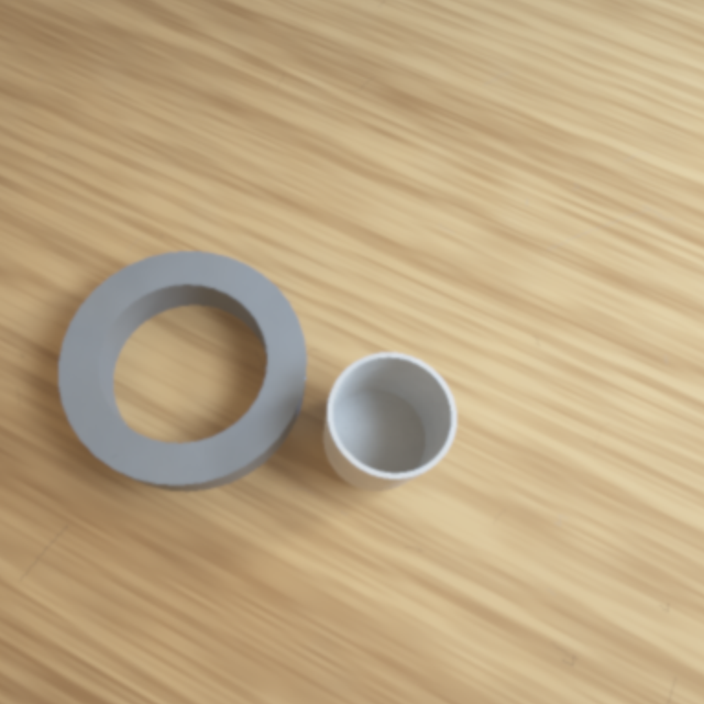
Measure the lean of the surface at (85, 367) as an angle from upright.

about 90 degrees

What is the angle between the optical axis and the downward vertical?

about 21 degrees

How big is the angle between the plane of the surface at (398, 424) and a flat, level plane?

about 0 degrees

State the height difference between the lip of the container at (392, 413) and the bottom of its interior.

about 4.5 cm

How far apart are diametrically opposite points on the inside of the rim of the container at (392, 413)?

about 4.8 cm

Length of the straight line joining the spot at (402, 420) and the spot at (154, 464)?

about 11.5 cm

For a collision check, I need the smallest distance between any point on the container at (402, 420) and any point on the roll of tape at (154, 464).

about 1.3 cm

